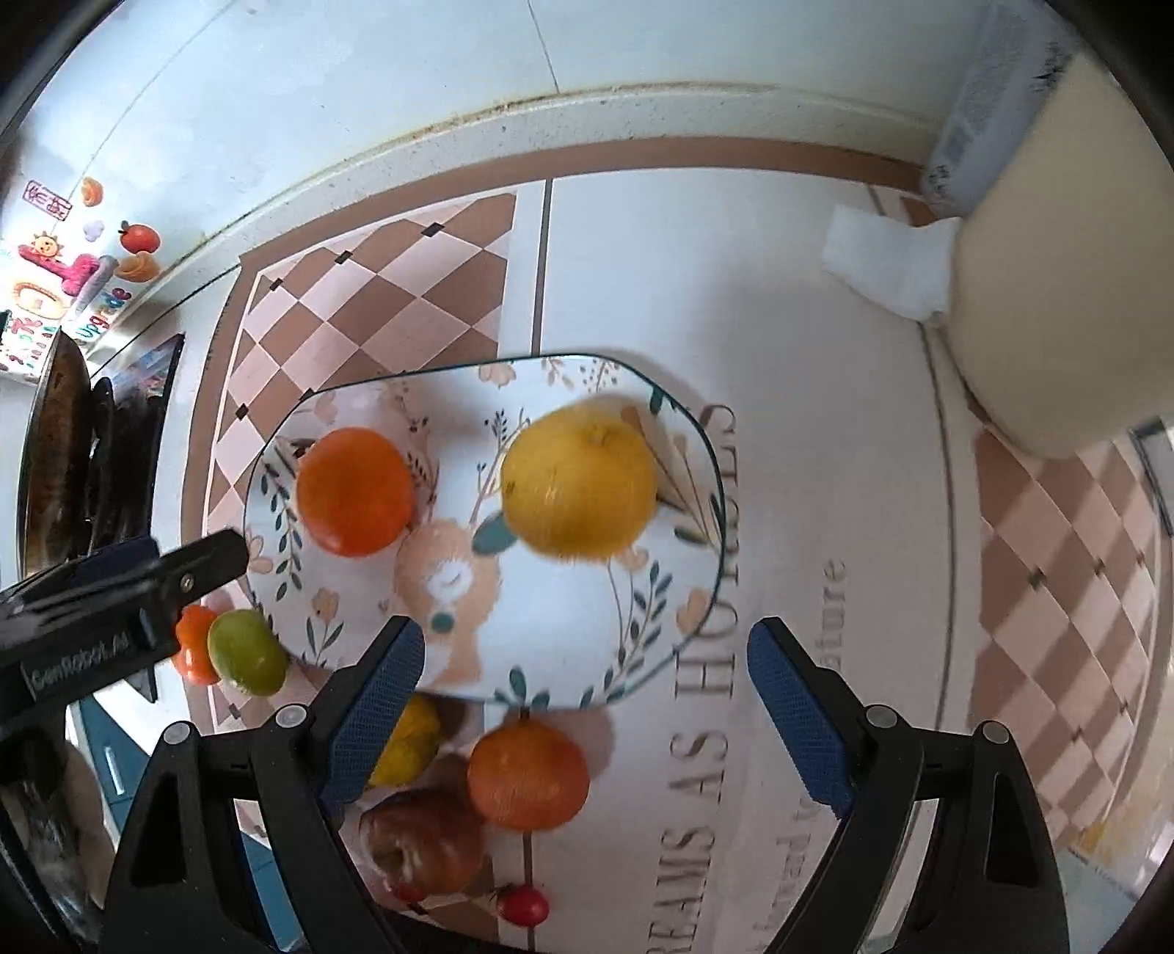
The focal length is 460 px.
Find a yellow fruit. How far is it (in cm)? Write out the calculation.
Pixel: (580, 488)
Endpoints: (501, 482), (656, 482)
Apparent span = 656 - 501 = 155 px
Physical span ≈ 5.7 cm
Depth = focal length × physical span / apparent span = 460 × 5.7 / 155 = 16.9 cm
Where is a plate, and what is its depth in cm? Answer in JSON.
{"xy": [558, 660], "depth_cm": 19.8}
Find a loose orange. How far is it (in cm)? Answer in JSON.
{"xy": [528, 774], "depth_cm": 16.2}
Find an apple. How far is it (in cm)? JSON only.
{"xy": [422, 844], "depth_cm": 16.2}
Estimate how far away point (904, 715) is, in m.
0.173
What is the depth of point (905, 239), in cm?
19.2
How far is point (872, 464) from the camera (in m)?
0.195
